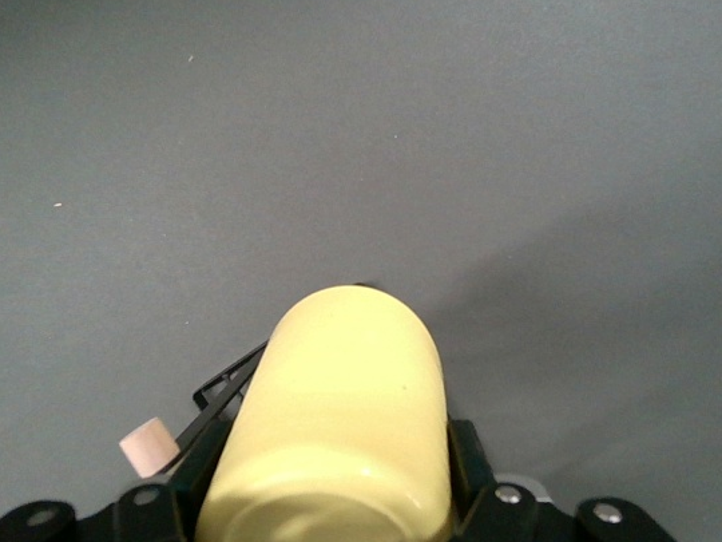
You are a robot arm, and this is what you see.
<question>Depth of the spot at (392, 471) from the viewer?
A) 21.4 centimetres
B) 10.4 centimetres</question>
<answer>B</answer>
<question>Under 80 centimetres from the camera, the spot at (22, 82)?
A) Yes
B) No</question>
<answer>A</answer>
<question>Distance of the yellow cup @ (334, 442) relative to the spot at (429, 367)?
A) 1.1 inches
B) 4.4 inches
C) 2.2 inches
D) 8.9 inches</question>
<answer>C</answer>
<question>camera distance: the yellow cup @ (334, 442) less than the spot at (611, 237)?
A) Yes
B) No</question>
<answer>A</answer>
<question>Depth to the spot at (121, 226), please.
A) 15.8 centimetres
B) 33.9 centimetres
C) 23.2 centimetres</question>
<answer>B</answer>
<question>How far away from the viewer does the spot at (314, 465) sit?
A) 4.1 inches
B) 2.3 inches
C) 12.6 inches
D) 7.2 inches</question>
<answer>A</answer>
